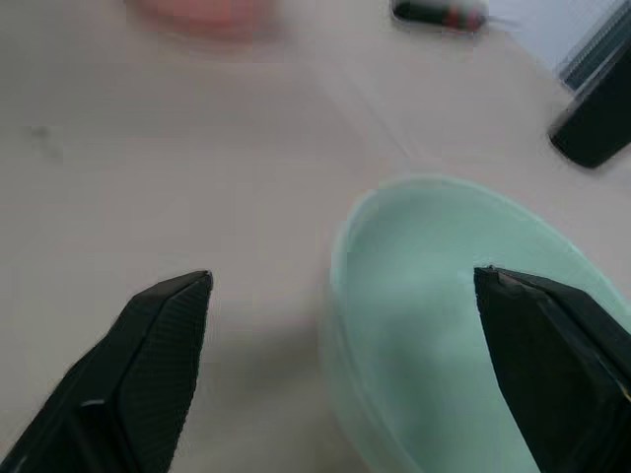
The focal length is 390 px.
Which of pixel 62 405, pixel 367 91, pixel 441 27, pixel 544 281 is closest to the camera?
pixel 62 405

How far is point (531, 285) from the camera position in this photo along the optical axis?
0.258 feet

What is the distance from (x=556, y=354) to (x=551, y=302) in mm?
10

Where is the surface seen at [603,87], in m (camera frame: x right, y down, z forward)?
(0.275, -0.139, 0.357)

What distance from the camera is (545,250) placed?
20.1 cm

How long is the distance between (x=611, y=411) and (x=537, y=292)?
2.4 centimetres

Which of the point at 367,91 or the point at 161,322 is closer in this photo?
the point at 161,322

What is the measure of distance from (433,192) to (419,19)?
363 mm

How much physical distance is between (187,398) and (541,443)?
0.07 metres

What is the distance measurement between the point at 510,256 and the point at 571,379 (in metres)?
0.15

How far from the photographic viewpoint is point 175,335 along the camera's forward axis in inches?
3.05

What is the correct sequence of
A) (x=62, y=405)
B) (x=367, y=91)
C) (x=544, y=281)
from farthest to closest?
(x=367, y=91) → (x=544, y=281) → (x=62, y=405)

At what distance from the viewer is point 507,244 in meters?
0.20

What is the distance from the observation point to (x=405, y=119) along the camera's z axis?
0.34 m

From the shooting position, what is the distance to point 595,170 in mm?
437

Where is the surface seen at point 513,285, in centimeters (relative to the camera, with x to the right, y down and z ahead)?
(4.4, 1.1, 8.4)

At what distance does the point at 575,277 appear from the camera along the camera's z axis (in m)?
0.19

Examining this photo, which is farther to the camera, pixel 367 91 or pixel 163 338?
pixel 367 91

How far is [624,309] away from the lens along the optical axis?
0.17 meters

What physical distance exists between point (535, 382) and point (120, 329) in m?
0.08

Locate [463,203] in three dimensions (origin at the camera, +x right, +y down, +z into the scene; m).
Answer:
(0.078, -0.016, 0.194)

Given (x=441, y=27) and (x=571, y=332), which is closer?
(x=571, y=332)

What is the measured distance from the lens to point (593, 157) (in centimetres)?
39.2
